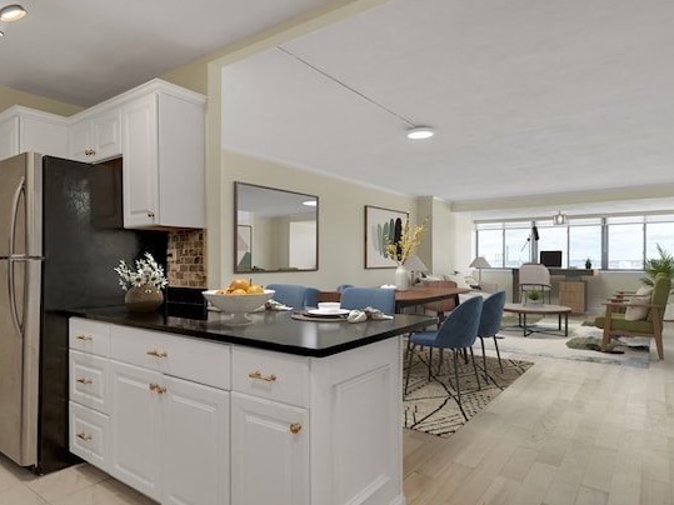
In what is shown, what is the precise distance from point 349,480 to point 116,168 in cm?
230

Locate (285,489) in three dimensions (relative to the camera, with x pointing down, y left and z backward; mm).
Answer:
(813, 175, -1525)

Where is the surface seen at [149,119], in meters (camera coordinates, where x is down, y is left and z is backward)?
(-0.77, 1.09, -2.59)

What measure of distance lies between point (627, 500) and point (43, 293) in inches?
123

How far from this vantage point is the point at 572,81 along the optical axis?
3.06 meters

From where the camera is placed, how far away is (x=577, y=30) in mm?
2369

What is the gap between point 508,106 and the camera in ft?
11.8

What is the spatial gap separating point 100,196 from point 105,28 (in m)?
0.94

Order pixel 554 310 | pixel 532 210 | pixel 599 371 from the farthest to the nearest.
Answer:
1. pixel 532 210
2. pixel 554 310
3. pixel 599 371

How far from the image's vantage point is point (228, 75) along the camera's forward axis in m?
3.04

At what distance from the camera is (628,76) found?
9.72 ft

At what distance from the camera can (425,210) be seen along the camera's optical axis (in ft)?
28.5

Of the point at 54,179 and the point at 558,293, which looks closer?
the point at 54,179

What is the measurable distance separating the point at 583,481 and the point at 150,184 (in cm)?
286

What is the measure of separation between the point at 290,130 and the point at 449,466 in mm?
3230

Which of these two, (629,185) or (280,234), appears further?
(629,185)

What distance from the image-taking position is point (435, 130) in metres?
4.26

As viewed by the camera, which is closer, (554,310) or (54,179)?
(54,179)

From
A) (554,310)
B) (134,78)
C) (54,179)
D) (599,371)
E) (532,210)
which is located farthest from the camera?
(532,210)

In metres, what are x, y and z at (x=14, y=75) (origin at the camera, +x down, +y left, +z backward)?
(-1.20, 2.18, -3.03)

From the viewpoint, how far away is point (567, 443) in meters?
2.73

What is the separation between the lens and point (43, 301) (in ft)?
7.88

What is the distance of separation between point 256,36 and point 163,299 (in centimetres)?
157
